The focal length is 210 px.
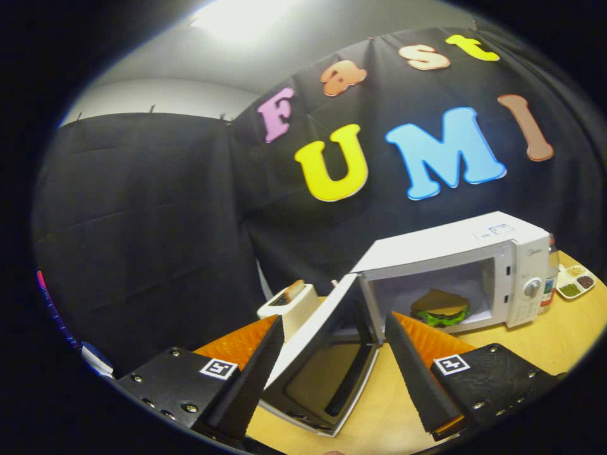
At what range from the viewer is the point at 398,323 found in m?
0.115

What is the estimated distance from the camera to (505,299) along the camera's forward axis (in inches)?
8.70

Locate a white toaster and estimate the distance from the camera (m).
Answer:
(291, 304), 0.503 m

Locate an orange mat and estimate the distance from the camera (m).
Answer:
[234,347], 0.093 m

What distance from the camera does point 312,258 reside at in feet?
2.929

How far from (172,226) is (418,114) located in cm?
107.3

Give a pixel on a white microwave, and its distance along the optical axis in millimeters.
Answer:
[493,253], 237 millimeters

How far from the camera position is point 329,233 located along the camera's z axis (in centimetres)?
82.4

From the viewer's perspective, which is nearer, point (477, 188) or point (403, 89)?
point (477, 188)

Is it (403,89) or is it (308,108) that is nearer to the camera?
(403,89)

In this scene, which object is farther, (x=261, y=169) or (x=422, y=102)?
(x=261, y=169)

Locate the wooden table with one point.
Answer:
(531, 344)

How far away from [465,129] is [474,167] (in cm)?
15.0

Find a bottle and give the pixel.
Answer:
[551,278]

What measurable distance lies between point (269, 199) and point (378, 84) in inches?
29.80

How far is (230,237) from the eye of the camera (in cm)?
99.3

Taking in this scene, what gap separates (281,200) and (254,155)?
1.119 ft

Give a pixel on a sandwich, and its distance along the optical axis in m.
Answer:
(441, 308), 0.335 m

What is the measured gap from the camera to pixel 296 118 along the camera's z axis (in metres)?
0.834

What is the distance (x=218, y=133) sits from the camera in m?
1.061

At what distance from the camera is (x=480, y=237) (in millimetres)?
291

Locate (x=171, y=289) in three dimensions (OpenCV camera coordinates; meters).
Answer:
(-0.558, 0.276, 0.695)

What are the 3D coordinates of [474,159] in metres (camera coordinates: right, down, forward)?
(0.514, -0.255, 0.444)
